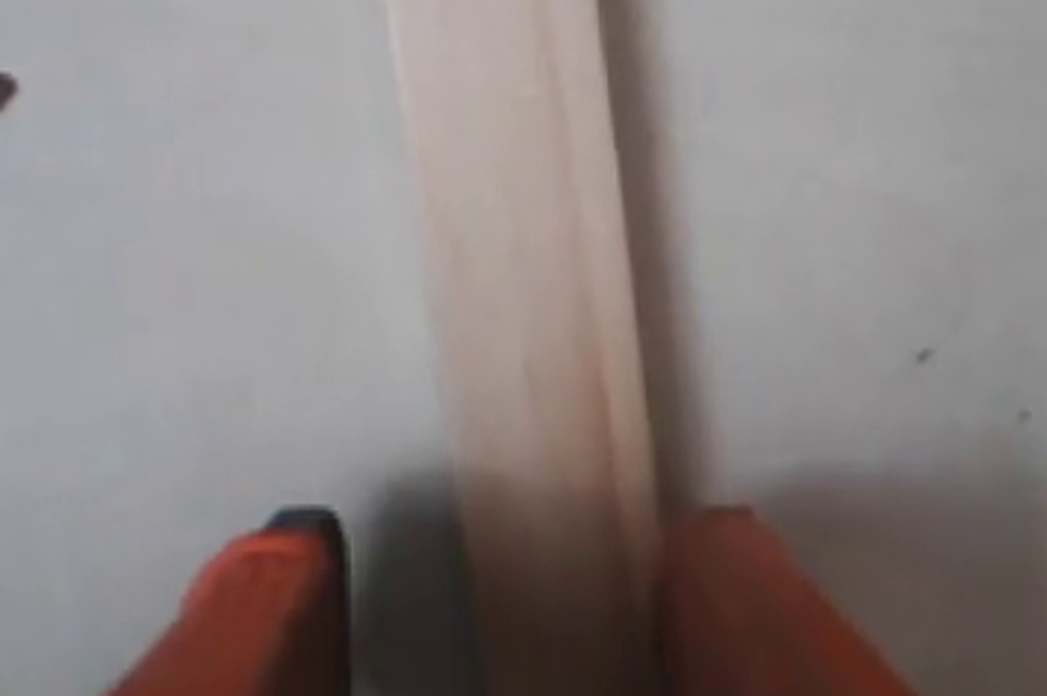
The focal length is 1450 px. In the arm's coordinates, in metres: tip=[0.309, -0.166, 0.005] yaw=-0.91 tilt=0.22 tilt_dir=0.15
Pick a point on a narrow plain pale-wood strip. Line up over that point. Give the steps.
Narrow plain pale-wood strip: at (511, 263)
Spot straight below the gripper: (515, 597)
Offset right in the picture ~ 0.000 m
Offset up in the picture ~ 0.028 m
Picture right, in the arm's axes = (cos(yaw), sin(yaw)) = (cos(-0.91), sin(-0.91)) = (0.614, -0.790)
Picture up, in the arm's axes = (-sin(yaw), cos(yaw)) = (0.790, 0.614)
Move = offset right * picture right + offset up * picture up = 0.000 * (0.614, -0.790) + 0.028 * (0.790, 0.614) = (0.022, 0.017) m
Target = tip + move = (0.309, -0.166) + (0.022, 0.017) = (0.331, -0.149) m
Distance to move = sqrt(0.022**2 + 0.017**2) = 0.028 m
Lined up to begin with (within 0.02 m)? 0.028 >= 0.02, so no
